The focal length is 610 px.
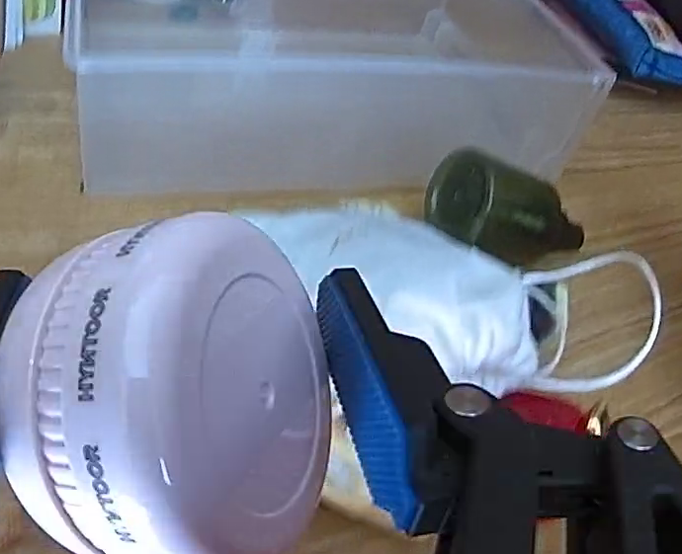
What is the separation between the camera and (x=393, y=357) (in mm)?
96

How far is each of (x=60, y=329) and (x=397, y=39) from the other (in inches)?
14.62

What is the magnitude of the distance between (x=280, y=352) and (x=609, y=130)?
382 millimetres

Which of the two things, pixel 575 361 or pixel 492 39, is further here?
pixel 492 39

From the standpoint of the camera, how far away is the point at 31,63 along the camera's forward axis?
27.8 centimetres

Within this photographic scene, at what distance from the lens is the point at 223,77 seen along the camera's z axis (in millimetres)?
203

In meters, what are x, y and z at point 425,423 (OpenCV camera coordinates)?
(0.012, 0.020, 0.083)

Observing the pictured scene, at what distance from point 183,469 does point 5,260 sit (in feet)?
0.568

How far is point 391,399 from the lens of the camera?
87 millimetres

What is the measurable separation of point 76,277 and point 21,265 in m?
0.152

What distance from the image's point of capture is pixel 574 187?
1.123ft

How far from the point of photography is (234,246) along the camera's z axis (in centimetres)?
9.2

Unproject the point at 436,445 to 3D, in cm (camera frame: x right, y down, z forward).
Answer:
(1.4, 2.4, 8.2)

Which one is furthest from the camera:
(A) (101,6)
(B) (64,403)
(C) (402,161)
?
(A) (101,6)

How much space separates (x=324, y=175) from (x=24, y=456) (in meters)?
0.213

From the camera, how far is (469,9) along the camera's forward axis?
1.204 feet

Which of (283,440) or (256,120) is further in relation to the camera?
(256,120)

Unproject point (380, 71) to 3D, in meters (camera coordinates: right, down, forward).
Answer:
(0.017, -0.077, 0.225)

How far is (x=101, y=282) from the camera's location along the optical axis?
7.6cm

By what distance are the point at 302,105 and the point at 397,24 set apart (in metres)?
0.200

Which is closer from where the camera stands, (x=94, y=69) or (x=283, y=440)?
(x=283, y=440)

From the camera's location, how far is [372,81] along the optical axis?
228 mm

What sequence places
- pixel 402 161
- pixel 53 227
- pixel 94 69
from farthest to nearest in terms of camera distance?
pixel 402 161 → pixel 53 227 → pixel 94 69
